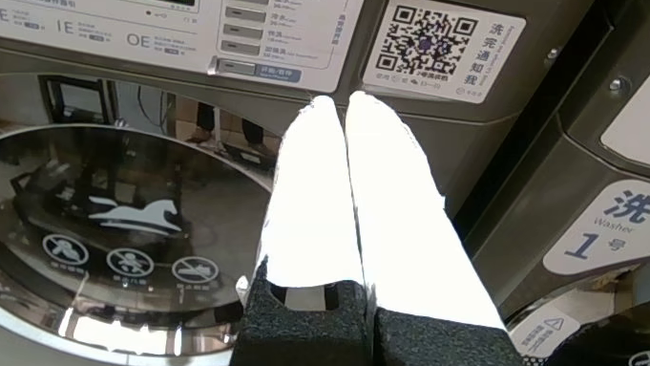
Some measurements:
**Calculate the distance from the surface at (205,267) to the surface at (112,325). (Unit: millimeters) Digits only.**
196

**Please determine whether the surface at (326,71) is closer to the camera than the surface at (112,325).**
Yes.

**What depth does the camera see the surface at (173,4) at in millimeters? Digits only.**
424

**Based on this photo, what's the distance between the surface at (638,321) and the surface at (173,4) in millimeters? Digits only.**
608

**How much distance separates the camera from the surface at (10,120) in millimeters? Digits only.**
539

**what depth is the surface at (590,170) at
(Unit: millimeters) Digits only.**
547

